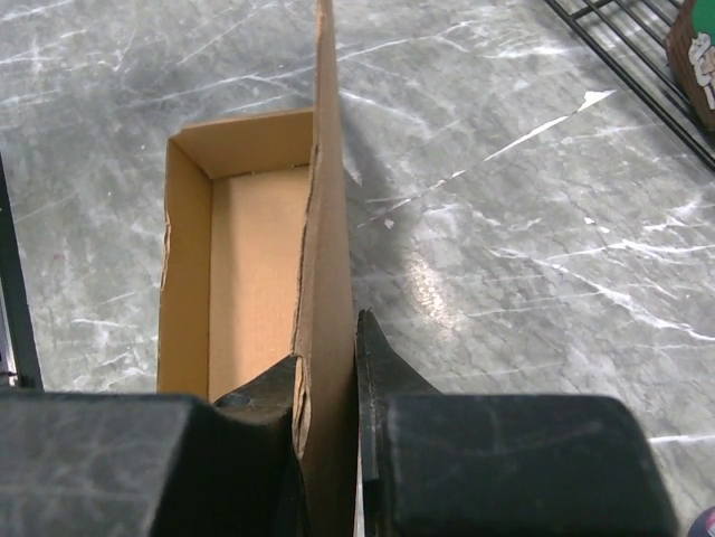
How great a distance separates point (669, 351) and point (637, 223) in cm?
7.6

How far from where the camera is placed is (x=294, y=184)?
0.295 meters

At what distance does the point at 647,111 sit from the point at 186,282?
0.309 m

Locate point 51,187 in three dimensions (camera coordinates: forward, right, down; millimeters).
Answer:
(346, -250, -62)

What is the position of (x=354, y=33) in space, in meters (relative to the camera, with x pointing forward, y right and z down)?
(0.344, -0.009, -0.183)

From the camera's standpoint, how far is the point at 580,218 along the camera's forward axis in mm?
266

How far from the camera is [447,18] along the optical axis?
33.3 cm

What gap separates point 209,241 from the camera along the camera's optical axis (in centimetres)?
28.8

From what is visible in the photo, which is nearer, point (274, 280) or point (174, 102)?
point (274, 280)

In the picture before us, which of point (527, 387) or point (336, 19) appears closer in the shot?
point (527, 387)

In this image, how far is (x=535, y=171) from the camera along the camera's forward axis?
28.1 cm

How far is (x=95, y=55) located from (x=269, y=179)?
234mm

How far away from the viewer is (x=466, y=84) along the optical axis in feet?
1.020

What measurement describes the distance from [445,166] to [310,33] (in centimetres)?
16.6

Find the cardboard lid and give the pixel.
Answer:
(329, 201)

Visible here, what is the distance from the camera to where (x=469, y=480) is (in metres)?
0.030

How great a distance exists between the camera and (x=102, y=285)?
30.8 centimetres

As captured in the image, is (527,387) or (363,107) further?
(363,107)
